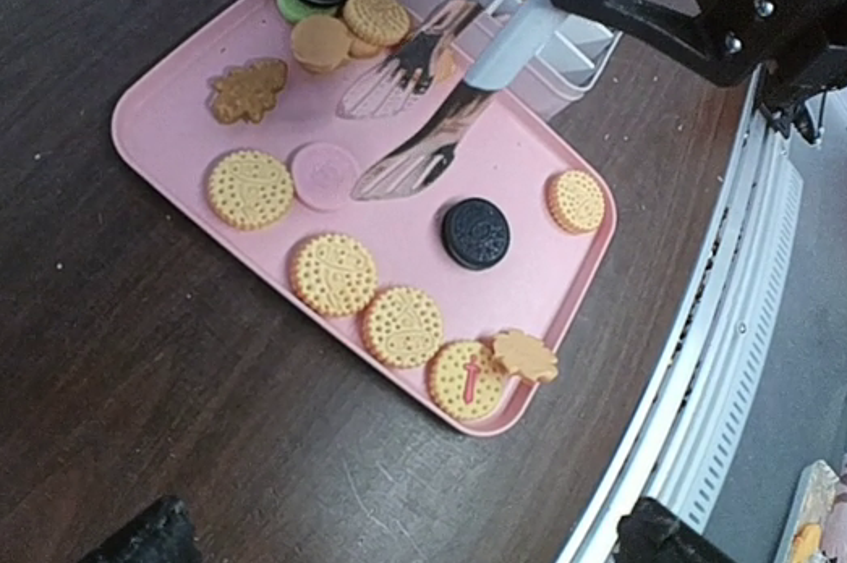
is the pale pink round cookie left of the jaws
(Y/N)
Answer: Y.
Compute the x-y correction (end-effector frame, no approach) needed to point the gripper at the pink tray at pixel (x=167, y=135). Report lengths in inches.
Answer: You'd go 5.6 inches to the left and 1.1 inches up.
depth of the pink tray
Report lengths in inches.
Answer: It's about 11.6 inches away.
